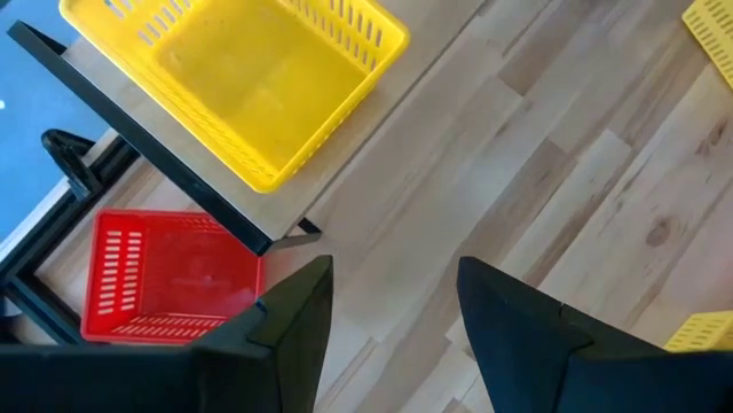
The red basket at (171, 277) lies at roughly 377 mm from the camera.
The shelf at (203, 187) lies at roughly 205 mm from the camera.
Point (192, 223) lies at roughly 376 mm from the camera.
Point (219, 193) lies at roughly 222 mm from the camera.
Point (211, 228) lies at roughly 380 mm from the camera.
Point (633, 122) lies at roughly 398 mm from the camera.
